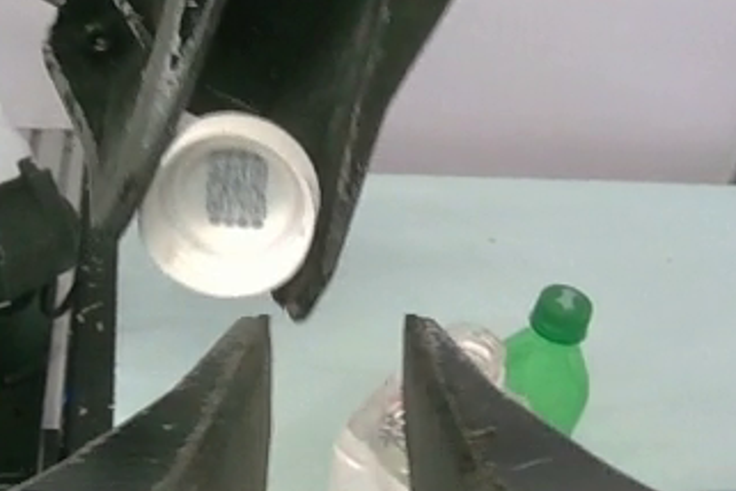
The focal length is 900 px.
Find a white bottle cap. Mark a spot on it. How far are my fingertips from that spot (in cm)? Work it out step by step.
Where the fingertips would meet: at (335, 334), depth ≈ 14.9 cm
White bottle cap: at (228, 214), depth ≈ 15.1 cm
Ahead = object depth − fingertip depth = 15.1 − 14.9 = 0.2 cm
Right of the fingertips ≈ -1.8 cm
Down from the fingertips ≈ -2.0 cm
Total distance = √(ahead² + right² + down²) = √(0.2² + (-1.8)² + (-2.0)²) = 2.7 cm
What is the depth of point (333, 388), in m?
0.629
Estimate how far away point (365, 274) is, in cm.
74.2
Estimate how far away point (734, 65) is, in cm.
92.9
